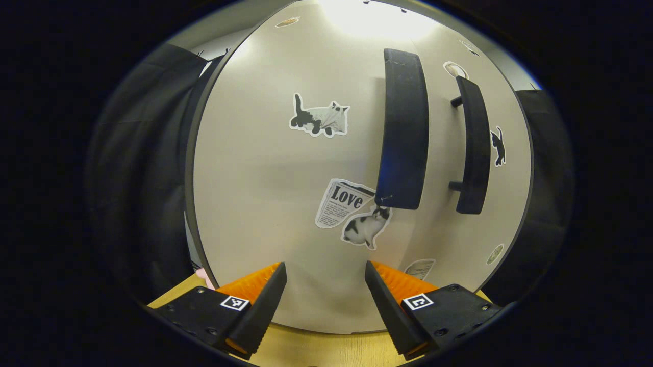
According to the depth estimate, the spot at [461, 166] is 11.7 cm from the camera.
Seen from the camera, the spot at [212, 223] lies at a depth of 15.4 cm.
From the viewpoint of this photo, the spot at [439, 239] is 13.0 cm away.
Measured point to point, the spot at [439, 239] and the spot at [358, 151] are 13.0 cm apart.
